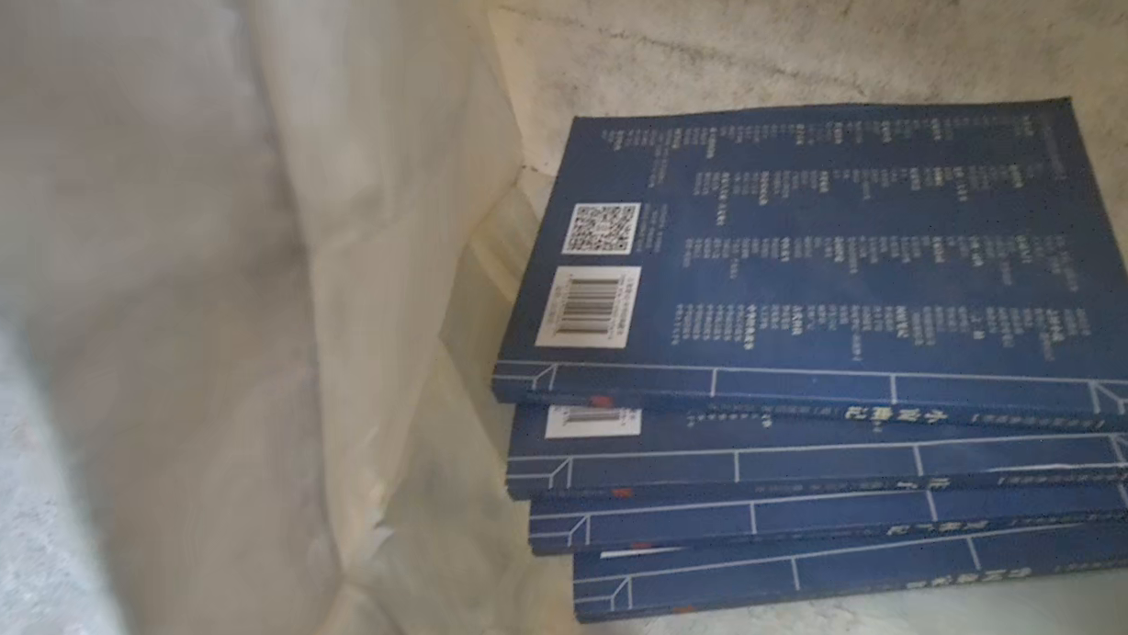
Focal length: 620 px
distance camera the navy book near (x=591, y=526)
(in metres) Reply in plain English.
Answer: The depth is 0.178 meters.
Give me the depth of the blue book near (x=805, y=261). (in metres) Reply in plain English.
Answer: The blue book near (x=805, y=261) sits about 0.188 meters away.
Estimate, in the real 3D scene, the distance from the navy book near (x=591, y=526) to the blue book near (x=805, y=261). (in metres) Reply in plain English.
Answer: Around 0.098 meters.
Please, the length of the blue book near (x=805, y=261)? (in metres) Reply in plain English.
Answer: Somewhere around 0.174 meters.
